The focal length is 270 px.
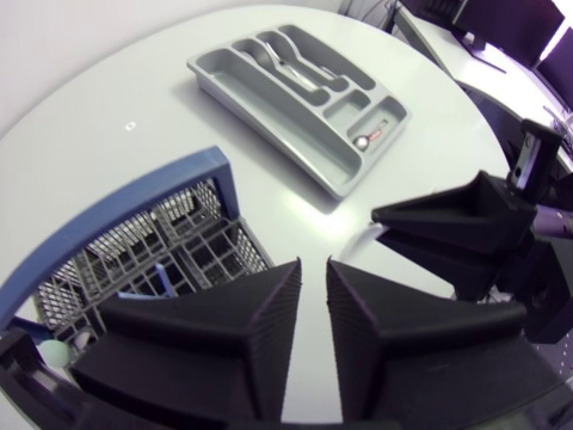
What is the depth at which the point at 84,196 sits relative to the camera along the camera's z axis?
0.327 m

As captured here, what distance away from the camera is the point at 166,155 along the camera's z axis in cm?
37.9

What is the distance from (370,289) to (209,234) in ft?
0.586

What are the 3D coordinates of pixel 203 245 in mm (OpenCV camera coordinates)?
(-69, 26, 217)

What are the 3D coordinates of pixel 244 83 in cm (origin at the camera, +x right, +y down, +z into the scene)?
(-8.4, -24.3, 45.9)

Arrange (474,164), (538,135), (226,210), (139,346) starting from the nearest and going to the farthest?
1. (139,346)
2. (538,135)
3. (226,210)
4. (474,164)

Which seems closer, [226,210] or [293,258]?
[226,210]

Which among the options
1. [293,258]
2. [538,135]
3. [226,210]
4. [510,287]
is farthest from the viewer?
[293,258]

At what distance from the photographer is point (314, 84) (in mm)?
498

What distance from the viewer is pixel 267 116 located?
0.443m

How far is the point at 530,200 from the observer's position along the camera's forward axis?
0.111 m

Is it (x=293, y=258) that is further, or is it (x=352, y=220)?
(x=352, y=220)

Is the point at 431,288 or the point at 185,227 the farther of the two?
the point at 431,288

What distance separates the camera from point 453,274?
0.453ft

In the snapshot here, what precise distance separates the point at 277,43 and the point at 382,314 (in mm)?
589

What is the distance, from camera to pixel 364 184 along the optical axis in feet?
1.390

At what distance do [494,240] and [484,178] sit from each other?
45 millimetres

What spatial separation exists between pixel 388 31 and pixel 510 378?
61.43 inches

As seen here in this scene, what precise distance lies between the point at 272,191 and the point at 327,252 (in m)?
0.116

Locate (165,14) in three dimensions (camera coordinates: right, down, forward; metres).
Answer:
(-0.326, -0.492, 0.497)

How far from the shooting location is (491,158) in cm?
54.1

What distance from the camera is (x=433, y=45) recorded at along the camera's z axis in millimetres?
772

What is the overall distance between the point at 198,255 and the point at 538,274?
0.250 metres
